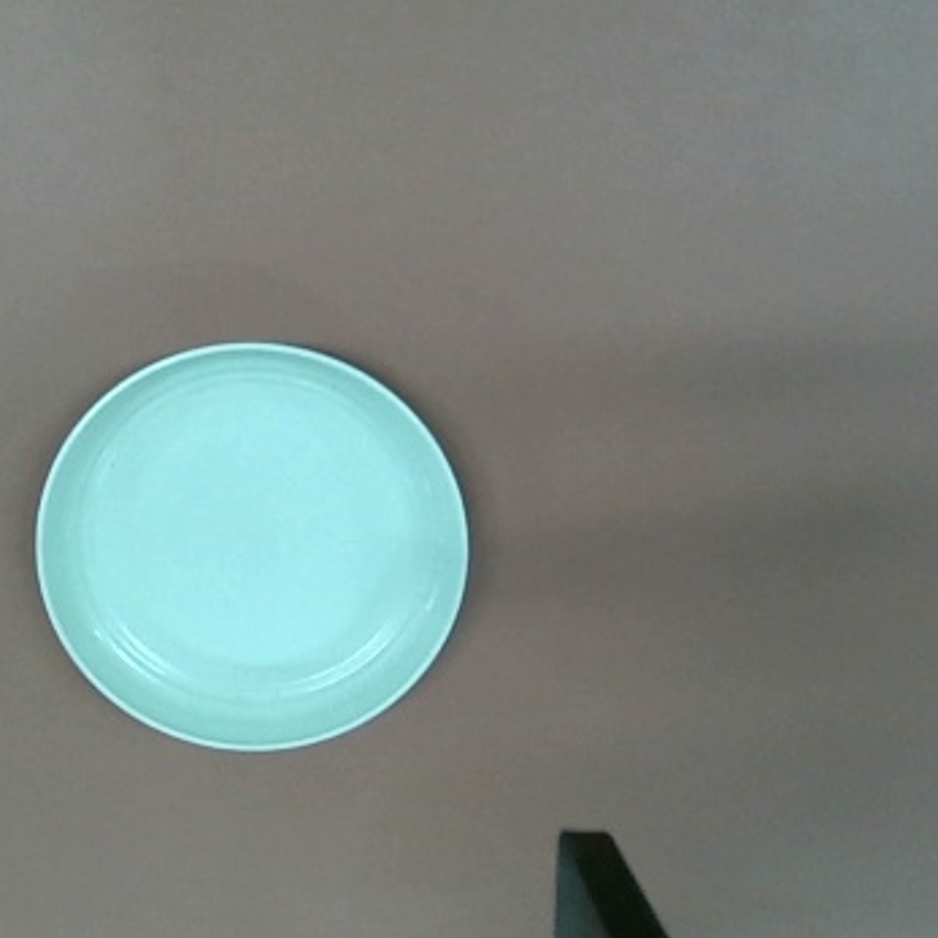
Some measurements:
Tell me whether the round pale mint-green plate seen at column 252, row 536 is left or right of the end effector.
left
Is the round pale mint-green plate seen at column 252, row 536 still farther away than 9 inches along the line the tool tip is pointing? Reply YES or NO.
YES
